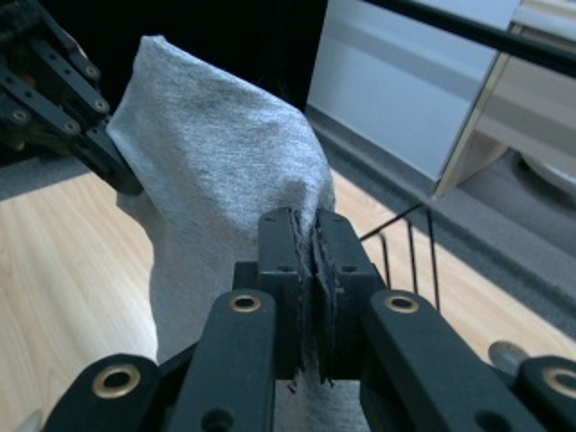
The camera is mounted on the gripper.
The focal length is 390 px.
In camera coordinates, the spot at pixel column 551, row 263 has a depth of 1.39 meters.
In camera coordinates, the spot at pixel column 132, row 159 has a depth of 0.19 meters.
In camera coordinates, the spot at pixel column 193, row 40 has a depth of 1.45 meters.
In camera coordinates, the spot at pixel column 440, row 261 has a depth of 0.53 meters.
